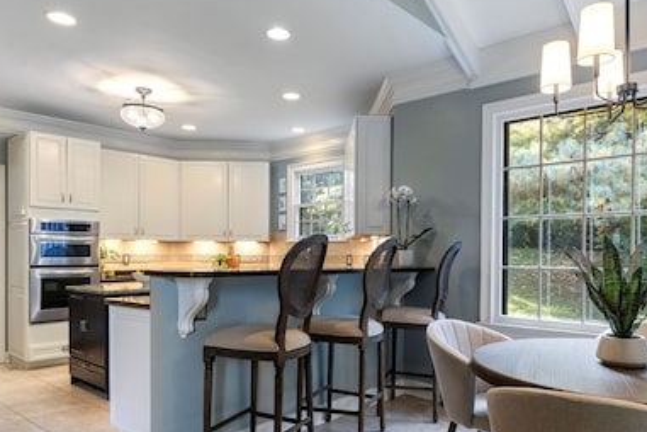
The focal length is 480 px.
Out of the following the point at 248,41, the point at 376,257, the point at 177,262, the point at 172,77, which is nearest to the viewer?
the point at 376,257

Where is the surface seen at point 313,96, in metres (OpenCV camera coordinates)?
(-0.08, -1.14, 4.81)

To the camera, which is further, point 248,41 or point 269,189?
point 269,189

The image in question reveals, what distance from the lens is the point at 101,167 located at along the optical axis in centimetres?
581

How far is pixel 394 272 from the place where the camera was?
12.7 feet

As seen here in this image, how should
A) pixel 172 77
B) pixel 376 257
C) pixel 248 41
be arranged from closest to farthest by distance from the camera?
1. pixel 376 257
2. pixel 248 41
3. pixel 172 77

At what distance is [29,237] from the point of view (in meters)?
5.03

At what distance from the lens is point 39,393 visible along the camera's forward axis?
4.07m

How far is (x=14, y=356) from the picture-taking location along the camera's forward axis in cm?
512

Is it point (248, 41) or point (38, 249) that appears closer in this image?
point (248, 41)

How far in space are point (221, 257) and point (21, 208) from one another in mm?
2151

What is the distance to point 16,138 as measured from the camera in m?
5.26

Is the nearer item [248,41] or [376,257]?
[376,257]

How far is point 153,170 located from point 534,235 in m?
4.68

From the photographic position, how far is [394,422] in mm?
3226

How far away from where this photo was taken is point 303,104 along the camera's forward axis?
507 cm

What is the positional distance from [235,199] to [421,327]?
3.95 meters

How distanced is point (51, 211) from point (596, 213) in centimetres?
508

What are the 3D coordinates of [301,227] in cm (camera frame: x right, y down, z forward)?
(-28, 17, 655)

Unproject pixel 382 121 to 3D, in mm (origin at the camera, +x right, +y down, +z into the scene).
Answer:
(567, -860, 4547)

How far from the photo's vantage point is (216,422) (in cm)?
270

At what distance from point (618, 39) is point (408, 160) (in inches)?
70.6

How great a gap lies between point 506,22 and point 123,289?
3.55 m
